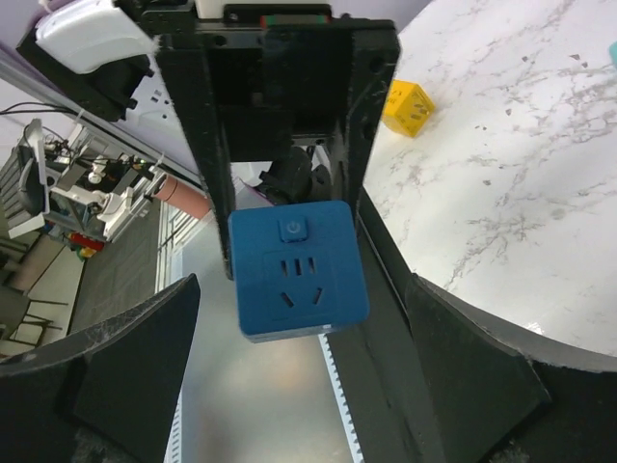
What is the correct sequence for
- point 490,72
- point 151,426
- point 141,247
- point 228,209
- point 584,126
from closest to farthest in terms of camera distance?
1. point 151,426
2. point 228,209
3. point 584,126
4. point 490,72
5. point 141,247

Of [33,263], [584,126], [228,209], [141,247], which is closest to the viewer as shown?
[228,209]

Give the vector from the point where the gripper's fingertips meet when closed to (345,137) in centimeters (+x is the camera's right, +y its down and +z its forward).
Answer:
(2.2, -6.9, 4.3)

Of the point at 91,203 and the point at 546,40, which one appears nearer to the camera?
the point at 546,40

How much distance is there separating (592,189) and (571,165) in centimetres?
3.8

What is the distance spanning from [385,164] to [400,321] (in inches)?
10.27

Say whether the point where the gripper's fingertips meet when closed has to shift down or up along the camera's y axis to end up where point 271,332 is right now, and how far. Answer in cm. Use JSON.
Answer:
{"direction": "down", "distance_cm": 2.3}

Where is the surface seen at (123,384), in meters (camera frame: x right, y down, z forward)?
(-0.044, 0.036, 0.089)

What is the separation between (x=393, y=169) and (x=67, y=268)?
5.365 meters

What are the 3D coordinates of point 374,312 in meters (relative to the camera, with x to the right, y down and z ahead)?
(0.089, 0.104, 0.494)

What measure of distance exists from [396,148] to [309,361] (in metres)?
0.353

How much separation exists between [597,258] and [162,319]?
0.397 metres

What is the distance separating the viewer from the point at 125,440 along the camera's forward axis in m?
0.090

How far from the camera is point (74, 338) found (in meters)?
0.087

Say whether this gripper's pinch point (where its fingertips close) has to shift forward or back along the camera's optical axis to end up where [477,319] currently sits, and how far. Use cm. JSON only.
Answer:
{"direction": "back", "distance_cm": 5.2}

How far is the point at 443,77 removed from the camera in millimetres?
594

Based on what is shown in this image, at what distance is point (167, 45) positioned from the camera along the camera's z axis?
0.505 feet

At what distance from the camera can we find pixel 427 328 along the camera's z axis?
12.3 cm

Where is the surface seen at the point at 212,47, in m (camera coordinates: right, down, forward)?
(-0.043, -0.085, 0.173)

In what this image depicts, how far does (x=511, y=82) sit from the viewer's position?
50.2 centimetres

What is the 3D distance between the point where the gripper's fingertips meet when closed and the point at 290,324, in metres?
0.026

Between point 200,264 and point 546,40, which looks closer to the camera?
point 546,40

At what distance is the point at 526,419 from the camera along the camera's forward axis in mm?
68

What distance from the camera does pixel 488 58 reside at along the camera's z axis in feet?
1.796

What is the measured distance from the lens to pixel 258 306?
166 mm

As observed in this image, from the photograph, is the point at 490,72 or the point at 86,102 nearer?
the point at 86,102

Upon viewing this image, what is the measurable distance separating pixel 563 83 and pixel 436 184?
0.187 m
